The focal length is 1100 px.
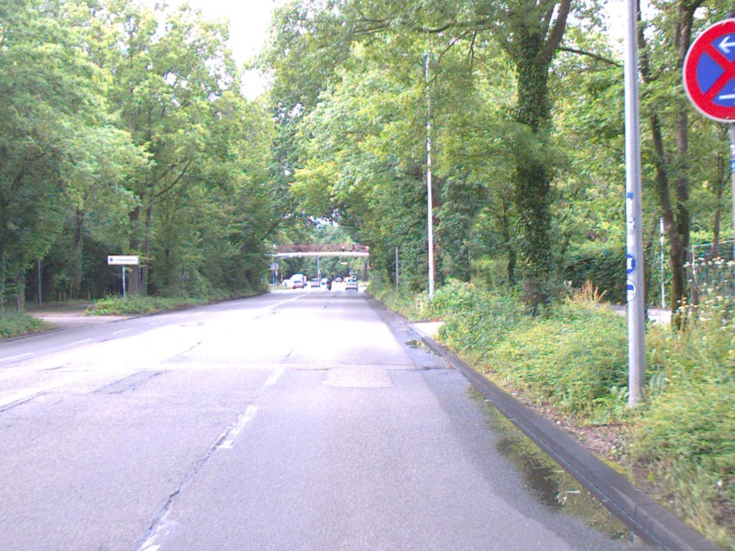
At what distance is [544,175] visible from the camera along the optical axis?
20.1 metres

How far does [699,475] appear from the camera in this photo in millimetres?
7020

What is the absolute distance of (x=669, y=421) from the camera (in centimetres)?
801

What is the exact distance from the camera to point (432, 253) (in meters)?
43.4

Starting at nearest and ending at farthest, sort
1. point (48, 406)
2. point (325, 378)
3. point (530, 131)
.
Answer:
point (48, 406)
point (325, 378)
point (530, 131)

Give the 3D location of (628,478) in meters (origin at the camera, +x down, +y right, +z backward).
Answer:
(1.37, 1.86, -7.79)

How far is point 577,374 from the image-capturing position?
36.7 ft

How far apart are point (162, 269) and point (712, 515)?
65.9 m

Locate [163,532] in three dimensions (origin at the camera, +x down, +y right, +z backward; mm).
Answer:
(1449, -1205, -6522)

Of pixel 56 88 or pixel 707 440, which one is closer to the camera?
pixel 707 440

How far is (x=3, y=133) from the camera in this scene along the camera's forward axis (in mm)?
33124

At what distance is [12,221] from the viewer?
34.5 meters

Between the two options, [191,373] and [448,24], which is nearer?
[191,373]

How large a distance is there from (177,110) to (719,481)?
5061cm

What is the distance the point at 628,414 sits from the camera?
8.45 metres

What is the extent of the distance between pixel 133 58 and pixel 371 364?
43516 millimetres

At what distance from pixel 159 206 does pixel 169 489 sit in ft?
205

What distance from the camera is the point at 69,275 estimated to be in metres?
78.7

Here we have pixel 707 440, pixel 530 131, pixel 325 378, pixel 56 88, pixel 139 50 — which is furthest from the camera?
pixel 139 50

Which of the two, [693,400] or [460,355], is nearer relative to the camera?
[693,400]

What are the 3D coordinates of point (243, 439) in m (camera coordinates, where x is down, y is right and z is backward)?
(1.45, -1.15, -10.19)

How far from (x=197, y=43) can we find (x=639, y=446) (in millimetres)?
50296

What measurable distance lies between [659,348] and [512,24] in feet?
25.1
